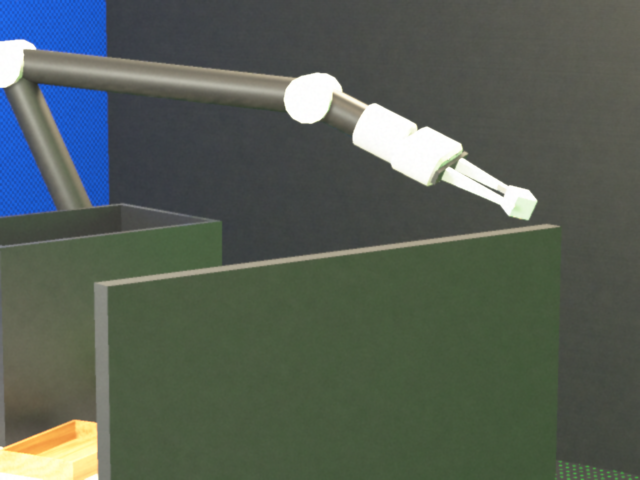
Q: Next: point (245,95) or the tray at (54,453), which is closer to the camera?
A: The tray at (54,453)
Q: Next: the cube at (520,202) or point (486,76), which is closer to the camera?
A: The cube at (520,202)
Q: Next: point (274,113) or point (77,352), which is closer to the camera?
A: Point (77,352)
Q: Next: point (106,260) or point (315,0), which is closer to the camera?
A: Point (106,260)
